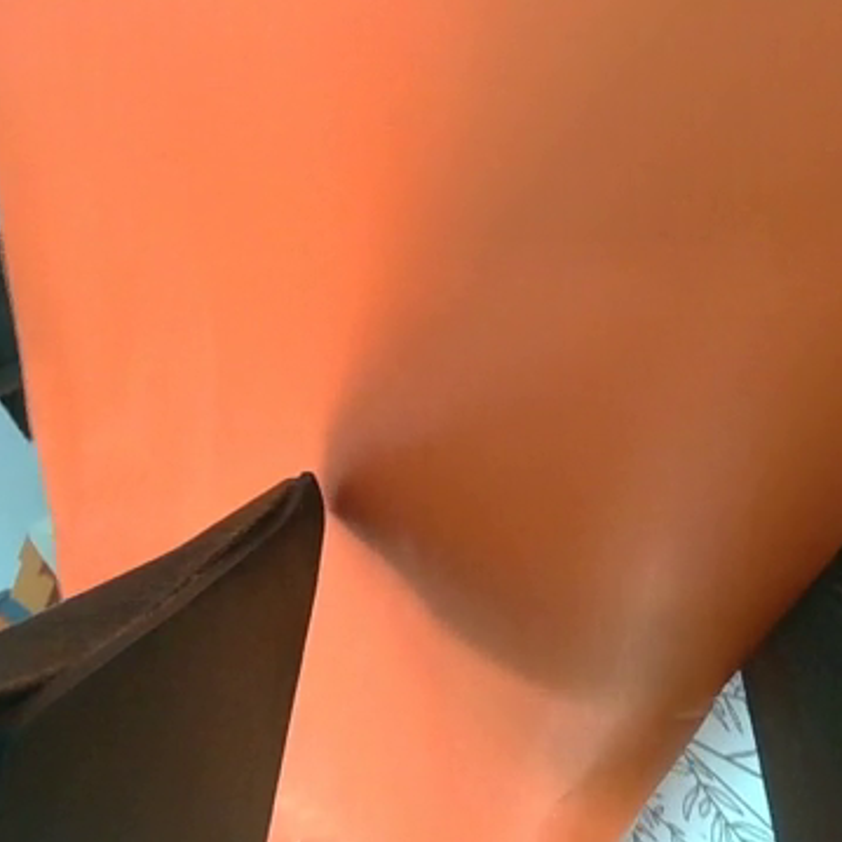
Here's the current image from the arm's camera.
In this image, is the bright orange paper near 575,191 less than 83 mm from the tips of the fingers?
Yes.
